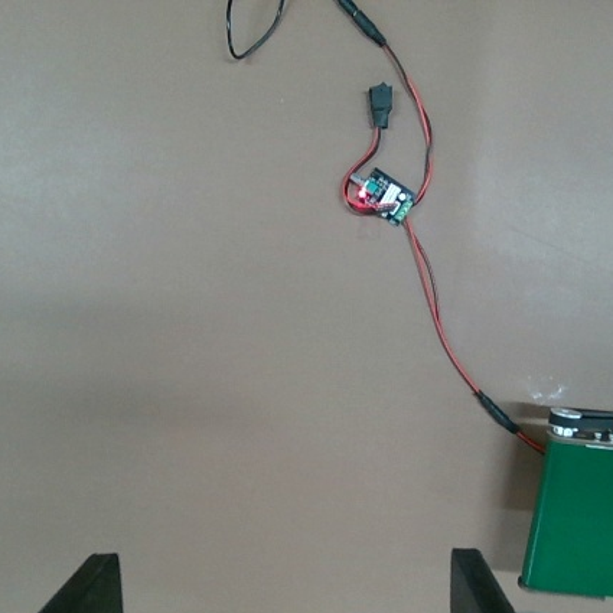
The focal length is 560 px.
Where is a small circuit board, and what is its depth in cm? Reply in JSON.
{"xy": [382, 191], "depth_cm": 52.9}
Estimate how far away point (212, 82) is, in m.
0.520
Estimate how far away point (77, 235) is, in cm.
54.4
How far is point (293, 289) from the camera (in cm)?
55.3
